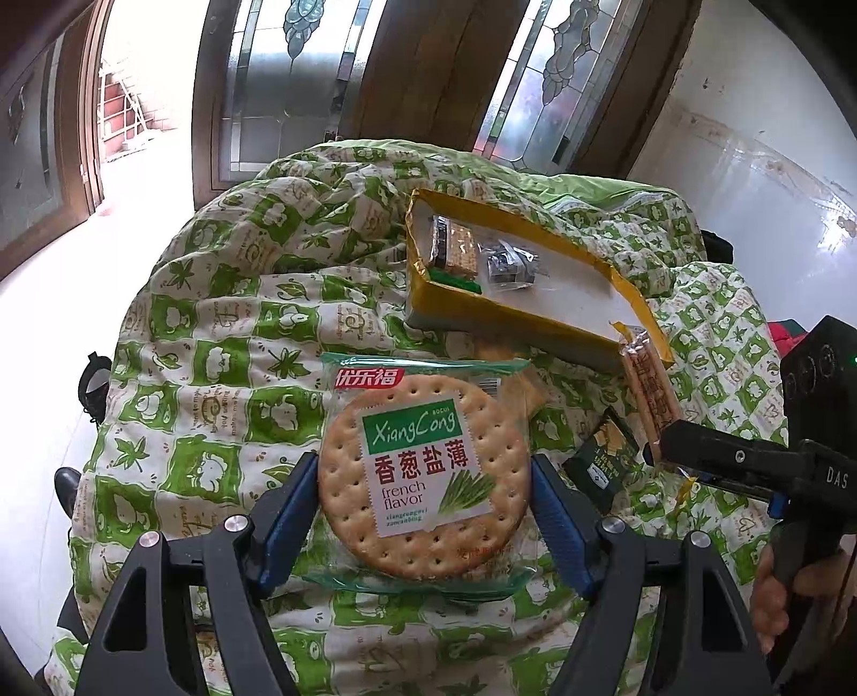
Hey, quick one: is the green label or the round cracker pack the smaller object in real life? the green label
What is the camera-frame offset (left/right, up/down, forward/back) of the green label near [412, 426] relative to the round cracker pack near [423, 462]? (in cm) left 0.4 centimeters / up 1.1 centimeters / forward 0.5 centimeters
